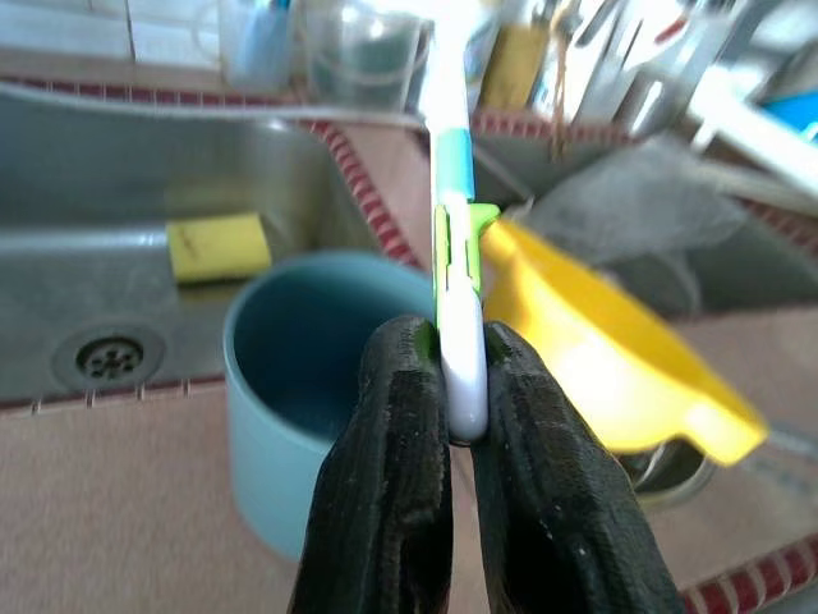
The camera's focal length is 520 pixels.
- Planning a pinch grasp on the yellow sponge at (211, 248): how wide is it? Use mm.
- The yellow sponge at (211, 248): about 91 millimetres.
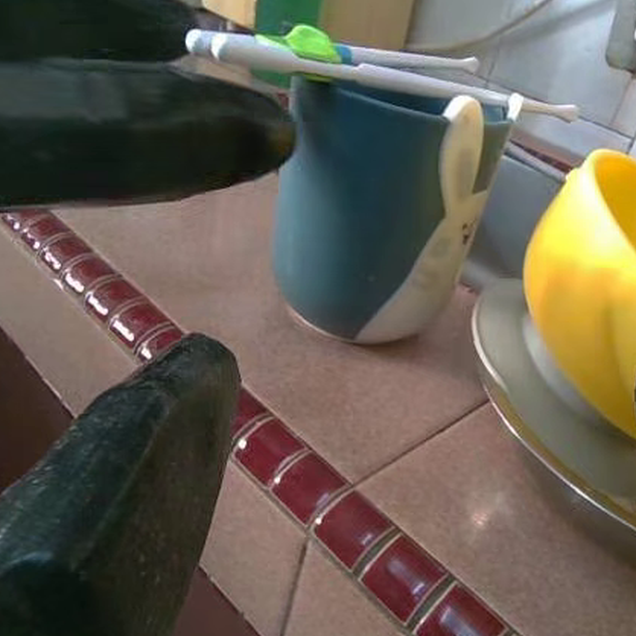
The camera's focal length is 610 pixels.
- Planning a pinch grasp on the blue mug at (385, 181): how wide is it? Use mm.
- The blue mug at (385, 181): about 72 millimetres.
